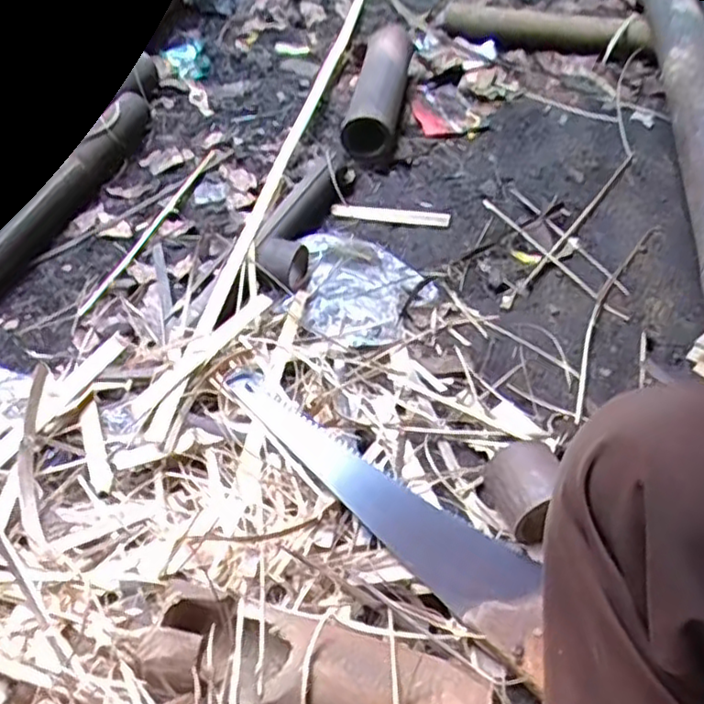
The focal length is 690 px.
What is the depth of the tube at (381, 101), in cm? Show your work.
Opposite edges: (390, 23), (361, 162)
Actual size ≈ 24.7 cm
Size in the image = √((390 − 361)² + (162 − 23)²) = 142 px
Distance from the camera = focal length × actual size ÷ size in the image = 690 × 24.7 ÷ 142 = 120.0 cm
